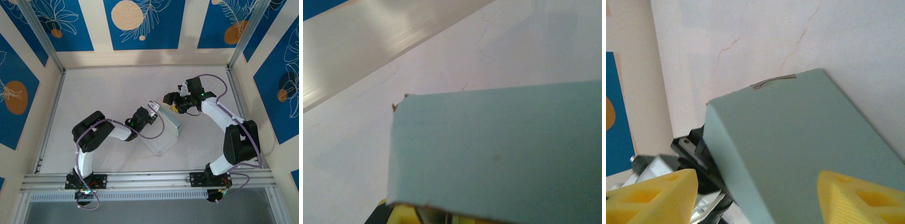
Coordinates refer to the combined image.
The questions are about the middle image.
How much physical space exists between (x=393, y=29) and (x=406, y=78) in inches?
6.01

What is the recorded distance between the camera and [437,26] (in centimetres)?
46.4

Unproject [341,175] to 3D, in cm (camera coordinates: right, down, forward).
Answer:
(-13.4, 7.6, 21.8)

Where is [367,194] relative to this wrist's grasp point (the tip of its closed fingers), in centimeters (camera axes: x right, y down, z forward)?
(-9.0, 5.1, 9.5)

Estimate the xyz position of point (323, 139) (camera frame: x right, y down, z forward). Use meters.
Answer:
(-0.198, 0.043, 0.280)

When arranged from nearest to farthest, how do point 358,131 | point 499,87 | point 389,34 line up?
point 499,87 < point 358,131 < point 389,34

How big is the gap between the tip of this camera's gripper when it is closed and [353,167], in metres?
0.180

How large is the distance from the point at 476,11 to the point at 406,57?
0.810ft

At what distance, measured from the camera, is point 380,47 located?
1.354 feet

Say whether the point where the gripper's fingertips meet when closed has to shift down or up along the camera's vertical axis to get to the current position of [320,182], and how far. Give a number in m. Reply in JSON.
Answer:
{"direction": "down", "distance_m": 0.051}

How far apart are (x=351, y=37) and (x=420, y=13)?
16.2 centimetres

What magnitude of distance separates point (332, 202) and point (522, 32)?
369 millimetres

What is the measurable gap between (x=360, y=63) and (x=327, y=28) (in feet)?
0.277

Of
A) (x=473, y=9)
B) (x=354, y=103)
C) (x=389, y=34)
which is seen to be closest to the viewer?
(x=354, y=103)

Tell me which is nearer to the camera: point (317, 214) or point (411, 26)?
point (317, 214)

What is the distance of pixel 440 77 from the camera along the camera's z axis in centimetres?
30.2

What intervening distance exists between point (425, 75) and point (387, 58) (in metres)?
0.166

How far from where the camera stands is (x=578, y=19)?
0.978ft

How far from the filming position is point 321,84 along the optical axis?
1.255 feet

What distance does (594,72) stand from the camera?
0.691 feet

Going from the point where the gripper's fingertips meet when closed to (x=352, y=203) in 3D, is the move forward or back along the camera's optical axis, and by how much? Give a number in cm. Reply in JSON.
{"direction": "forward", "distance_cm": 9.3}

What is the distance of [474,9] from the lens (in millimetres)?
496

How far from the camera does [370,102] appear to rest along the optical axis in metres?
0.315

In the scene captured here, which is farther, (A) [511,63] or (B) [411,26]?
(B) [411,26]

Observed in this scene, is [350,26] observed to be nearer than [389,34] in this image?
Yes

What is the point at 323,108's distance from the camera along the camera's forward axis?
0.352 metres

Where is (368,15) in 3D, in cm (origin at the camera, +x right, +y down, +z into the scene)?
(-17.3, -19.8, 37.3)
